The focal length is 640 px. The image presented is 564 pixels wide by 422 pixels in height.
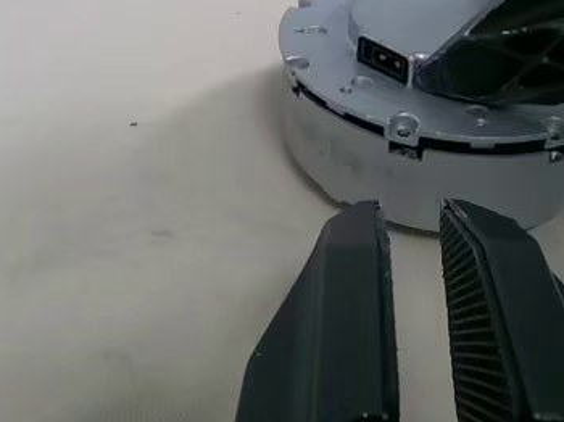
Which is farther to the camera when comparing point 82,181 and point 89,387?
point 82,181

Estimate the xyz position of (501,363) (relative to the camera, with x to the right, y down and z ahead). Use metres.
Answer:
(0.022, 0.015, 0.062)

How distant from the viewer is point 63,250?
15.1 centimetres

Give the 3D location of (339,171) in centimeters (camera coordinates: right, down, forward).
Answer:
(1.4, -1.0, 15.5)

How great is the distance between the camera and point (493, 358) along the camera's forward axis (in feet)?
0.209

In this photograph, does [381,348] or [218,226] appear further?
[218,226]

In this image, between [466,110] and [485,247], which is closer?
[485,247]

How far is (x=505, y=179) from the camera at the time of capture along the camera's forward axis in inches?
5.47

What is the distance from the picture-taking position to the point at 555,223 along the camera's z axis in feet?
0.531

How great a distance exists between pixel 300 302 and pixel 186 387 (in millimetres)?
63

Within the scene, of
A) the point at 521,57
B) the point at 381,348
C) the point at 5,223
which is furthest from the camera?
the point at 5,223

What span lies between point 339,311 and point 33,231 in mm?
109

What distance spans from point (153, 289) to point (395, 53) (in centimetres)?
7.6

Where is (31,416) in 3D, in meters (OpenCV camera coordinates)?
(-0.045, 0.037, 0.122)

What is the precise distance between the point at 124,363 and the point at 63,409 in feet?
0.044

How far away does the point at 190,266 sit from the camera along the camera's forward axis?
149 millimetres

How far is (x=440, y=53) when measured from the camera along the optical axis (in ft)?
0.443

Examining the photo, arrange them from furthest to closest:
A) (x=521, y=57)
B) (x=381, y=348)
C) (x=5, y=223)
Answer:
(x=5, y=223) → (x=521, y=57) → (x=381, y=348)

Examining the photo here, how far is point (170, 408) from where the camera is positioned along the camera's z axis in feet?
0.402

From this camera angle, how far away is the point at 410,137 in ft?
0.447

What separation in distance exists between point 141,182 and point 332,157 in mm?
51

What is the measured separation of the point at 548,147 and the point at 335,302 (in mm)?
88

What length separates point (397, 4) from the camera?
0.163 m
